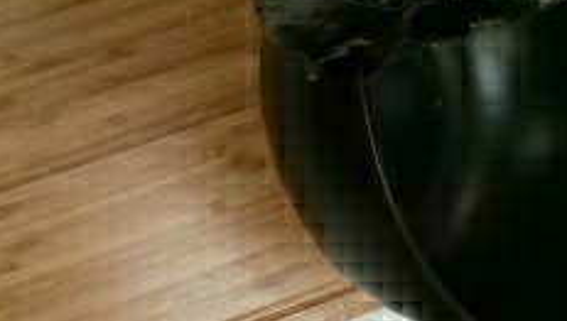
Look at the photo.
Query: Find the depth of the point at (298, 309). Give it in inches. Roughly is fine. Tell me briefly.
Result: Its depth is about 17 inches.
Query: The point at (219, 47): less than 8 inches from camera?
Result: No.
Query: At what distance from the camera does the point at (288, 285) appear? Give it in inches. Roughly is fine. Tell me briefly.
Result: Roughly 17 inches.
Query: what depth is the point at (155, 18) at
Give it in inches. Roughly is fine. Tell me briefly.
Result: About 17 inches.
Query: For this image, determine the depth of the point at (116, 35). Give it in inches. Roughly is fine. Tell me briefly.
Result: Roughly 17 inches.
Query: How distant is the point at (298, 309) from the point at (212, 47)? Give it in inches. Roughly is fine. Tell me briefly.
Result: roughly 6 inches
